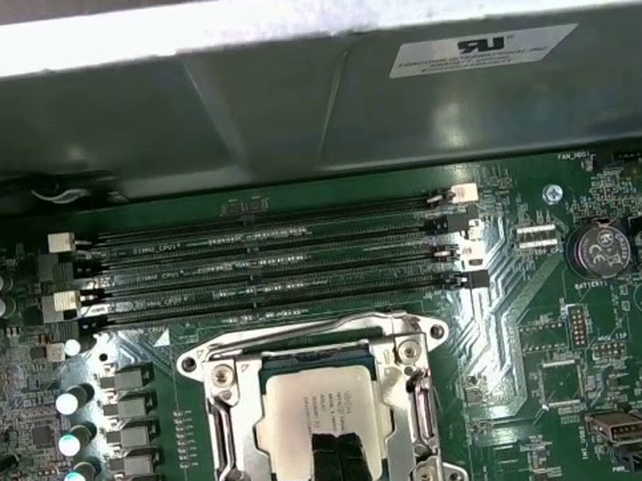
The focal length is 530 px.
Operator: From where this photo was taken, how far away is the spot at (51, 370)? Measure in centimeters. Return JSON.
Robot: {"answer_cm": 19.2}
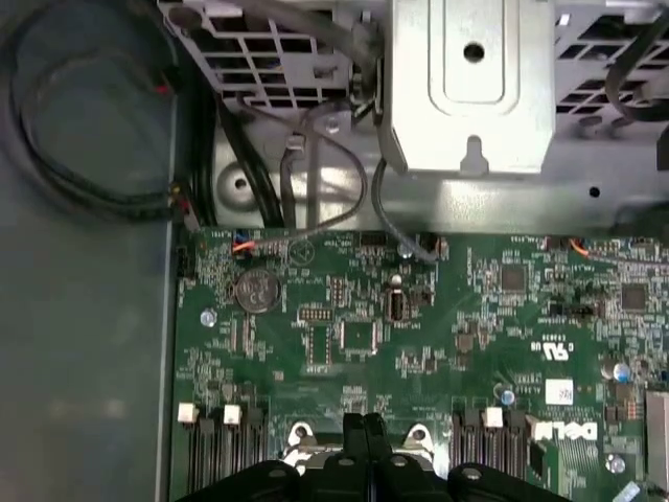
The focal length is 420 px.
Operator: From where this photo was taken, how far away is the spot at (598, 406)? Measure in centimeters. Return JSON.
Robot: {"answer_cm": 19.5}
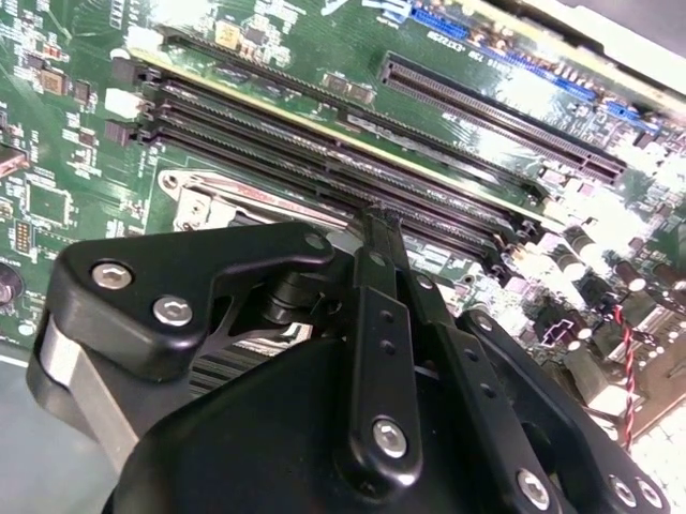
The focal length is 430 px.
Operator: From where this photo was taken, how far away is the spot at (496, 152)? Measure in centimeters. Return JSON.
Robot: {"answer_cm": 15.1}
